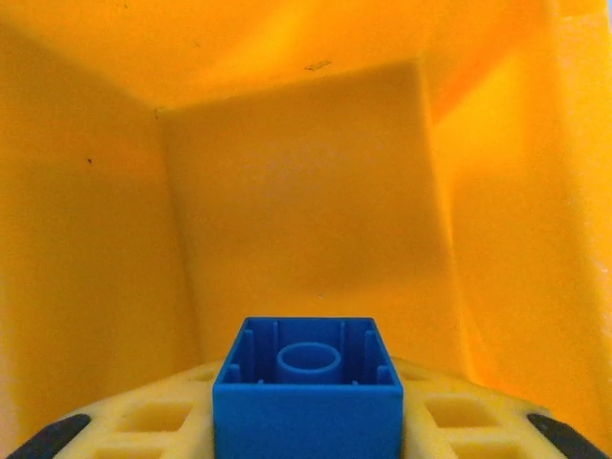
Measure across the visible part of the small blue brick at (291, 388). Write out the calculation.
Physical size ≈ 3.1 cm
Edge pixels: (213, 388), (402, 388)
Size in pixels = 402 - 213 = 189 px
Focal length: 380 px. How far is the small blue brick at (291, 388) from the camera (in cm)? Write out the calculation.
Depth = focal length · physical size / size in pixels = 380 · 3.1 / 189 = 6.2 cm
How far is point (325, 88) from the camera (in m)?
0.132
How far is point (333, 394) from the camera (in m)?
0.062
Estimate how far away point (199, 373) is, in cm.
8.0
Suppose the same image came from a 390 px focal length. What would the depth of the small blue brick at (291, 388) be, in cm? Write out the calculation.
Depth = focal length · physical size / size in pixels = 390 · 3.1 / 189 = 6.4 cm
